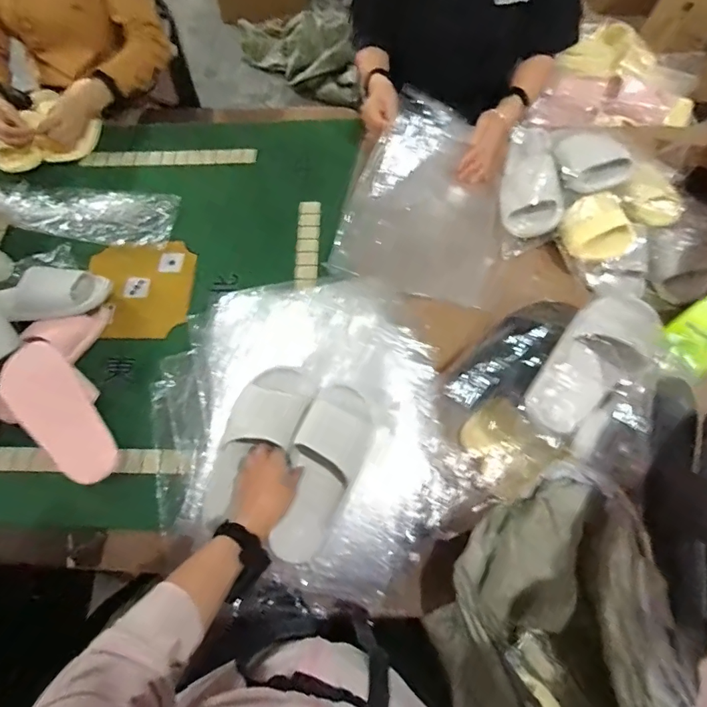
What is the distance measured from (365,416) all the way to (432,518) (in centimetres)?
18.5

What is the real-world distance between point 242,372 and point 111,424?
9.14 inches

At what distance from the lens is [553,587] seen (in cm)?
57.2

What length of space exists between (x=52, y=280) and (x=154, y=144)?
43.1 cm

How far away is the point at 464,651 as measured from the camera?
554mm

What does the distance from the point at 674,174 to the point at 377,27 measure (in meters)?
0.650

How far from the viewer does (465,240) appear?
849 millimetres

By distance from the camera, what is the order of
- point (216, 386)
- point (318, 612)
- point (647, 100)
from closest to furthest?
point (318, 612) → point (216, 386) → point (647, 100)

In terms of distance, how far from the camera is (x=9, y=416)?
71.2 centimetres

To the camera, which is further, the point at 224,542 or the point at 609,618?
the point at 609,618

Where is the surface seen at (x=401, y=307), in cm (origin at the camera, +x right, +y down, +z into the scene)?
(8.7, -8.3, 78.3)

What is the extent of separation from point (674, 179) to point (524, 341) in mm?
486

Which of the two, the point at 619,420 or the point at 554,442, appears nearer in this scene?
the point at 619,420

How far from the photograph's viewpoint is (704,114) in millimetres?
938

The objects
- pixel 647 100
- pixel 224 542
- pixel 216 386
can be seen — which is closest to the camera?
pixel 224 542

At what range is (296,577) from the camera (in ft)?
2.072

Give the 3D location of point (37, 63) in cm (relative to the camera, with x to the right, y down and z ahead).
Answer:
(-73.8, -67.7, 102.2)

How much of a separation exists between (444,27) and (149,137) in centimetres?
68.0

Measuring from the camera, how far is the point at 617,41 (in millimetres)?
1005

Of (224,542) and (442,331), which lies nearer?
(224,542)

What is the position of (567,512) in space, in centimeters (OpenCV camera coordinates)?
(27.0, 20.1, 55.2)

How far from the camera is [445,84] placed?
0.984m

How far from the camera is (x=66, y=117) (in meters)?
0.923
